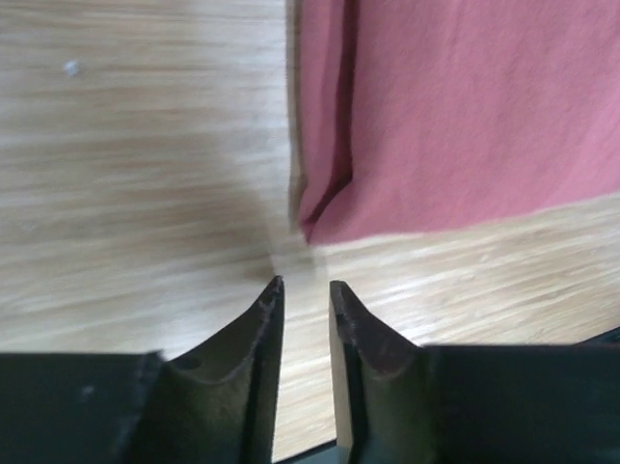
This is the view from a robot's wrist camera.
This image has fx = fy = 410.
Quick check: how far is the point at (129, 111) from the point at (397, 308)?
(a) 283 mm
(b) 571 mm
(c) 140 mm
(d) 69 mm
(c)

How far into the scene is the point at (129, 111), counting from the camera?
(a) 22 mm
(b) 63 mm
(c) 38 mm
(d) 106 mm
(d)

Please compute the straight-line distance between the point at (134, 6) and the point at (352, 102).
(a) 243 mm
(b) 488 mm
(c) 60 mm
(d) 121 mm
(c)

Need depth of the point at (397, 308) from the camera.
(a) 94 mm
(b) 192 mm
(b)

Which of these two is further from the camera: the point at (61, 118), the point at (604, 227)?
(a) the point at (604, 227)
(b) the point at (61, 118)
(a)

Distance from the point at (61, 118) to the point at (231, 276)?
(a) 109 mm
(b) 267 mm
(c) 70 mm
(d) 170 mm
(c)

From where the camera stands, is the point at (231, 276) or the point at (352, 102) closer?
(a) the point at (231, 276)
(b) the point at (352, 102)
(b)

